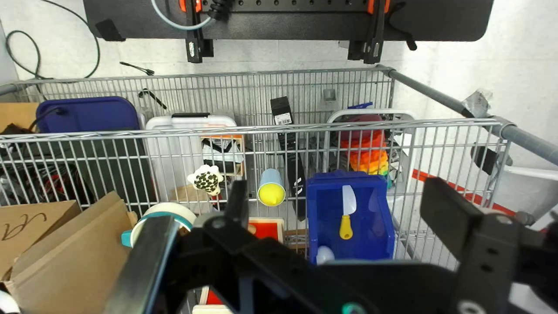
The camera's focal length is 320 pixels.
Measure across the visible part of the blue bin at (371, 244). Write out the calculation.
Actual span ~ 13.8 cm
Opposite edges: (308, 218), (390, 212)
Apparent span = sqrt((390 - 308)**2 + (218 - 212)**2) = 82 px
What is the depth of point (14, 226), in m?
0.570
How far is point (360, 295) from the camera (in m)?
0.074
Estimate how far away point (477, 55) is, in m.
1.241
